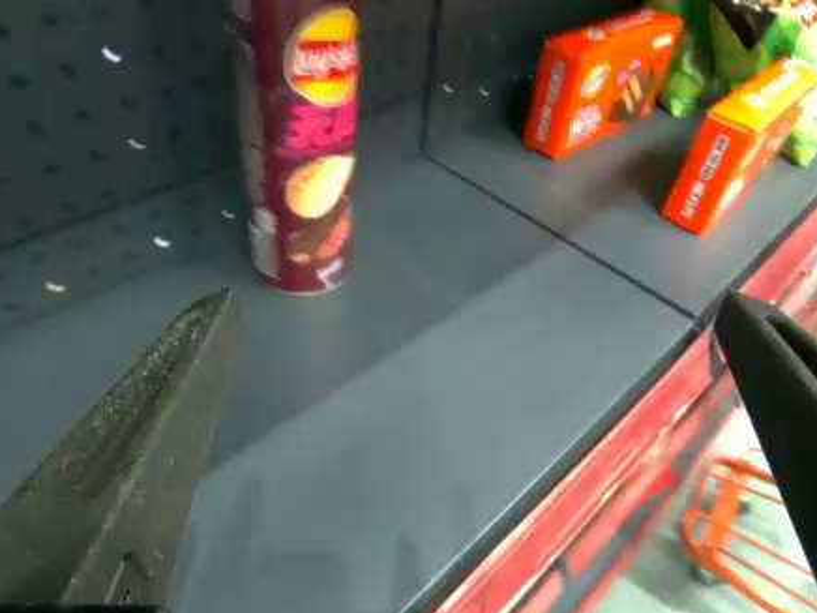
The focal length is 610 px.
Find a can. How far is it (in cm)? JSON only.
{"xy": [295, 34], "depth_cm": 29.5}
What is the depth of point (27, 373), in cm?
33.4
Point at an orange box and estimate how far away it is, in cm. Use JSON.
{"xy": [604, 64], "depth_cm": 54.0}
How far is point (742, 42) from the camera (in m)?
0.574
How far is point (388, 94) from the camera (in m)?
0.487
